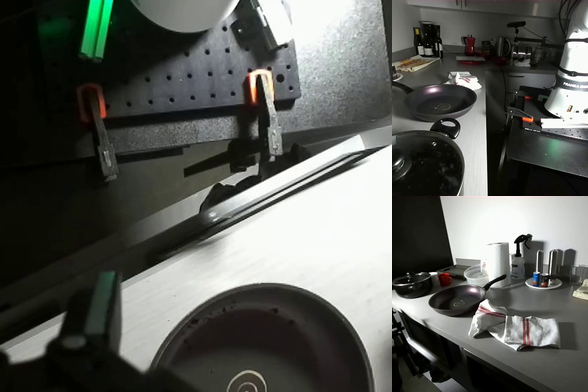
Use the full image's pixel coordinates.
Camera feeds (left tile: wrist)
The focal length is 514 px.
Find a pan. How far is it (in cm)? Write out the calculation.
Position in the image: (309, 360)
Opposite edges: (156, 352), (359, 342)
Size in pixels = sqrt((359 - 156)**2 + (352 - 342)**2) = 203 px
True size ~ 24.9 cm
Depth = focal length * true size / size in pixels = 514 * 24.9 / 203 = 63.0 cm
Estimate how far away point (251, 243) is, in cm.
69.4
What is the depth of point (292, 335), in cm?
67.9
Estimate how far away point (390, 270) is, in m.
0.74
